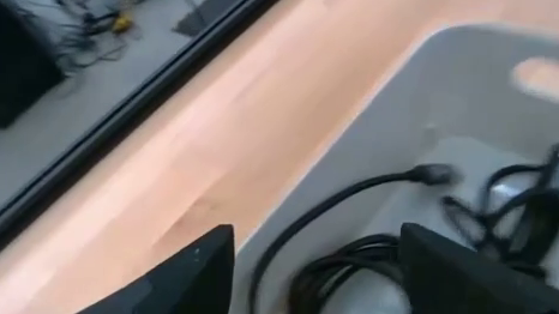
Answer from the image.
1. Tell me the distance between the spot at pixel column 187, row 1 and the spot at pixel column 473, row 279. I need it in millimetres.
Looks like 2615 millimetres.
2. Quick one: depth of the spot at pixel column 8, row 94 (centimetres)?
Approximately 217.5 centimetres.
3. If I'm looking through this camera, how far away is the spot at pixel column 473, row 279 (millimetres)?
About 69 millimetres.
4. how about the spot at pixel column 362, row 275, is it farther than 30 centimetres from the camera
no
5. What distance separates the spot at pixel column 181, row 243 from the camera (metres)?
It's about 0.262 metres away.
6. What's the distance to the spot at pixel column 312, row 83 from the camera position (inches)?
I'd say 12.7 inches.
